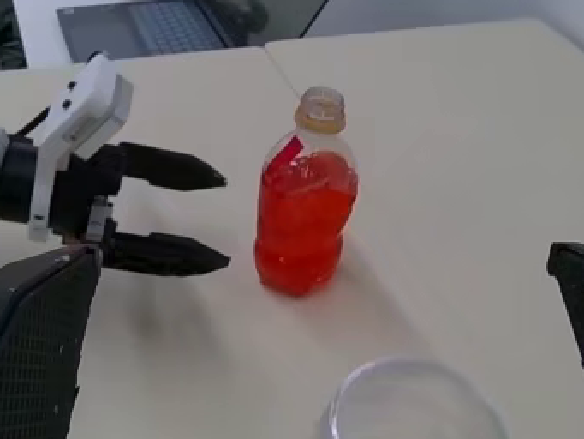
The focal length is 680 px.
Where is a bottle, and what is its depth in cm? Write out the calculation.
Location: (309, 174)
Edge pixels: (261, 187), (355, 196)
Size in pixels = √((355 - 261)² + (196 - 187)²) = 94 px
Physical size ≈ 6.1 cm
Distance = focal length × physical size / size in pixels = 680 × 6.1 / 94 = 44.1 cm
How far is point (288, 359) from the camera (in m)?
0.444
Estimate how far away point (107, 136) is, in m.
0.362
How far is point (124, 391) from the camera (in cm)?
41.5
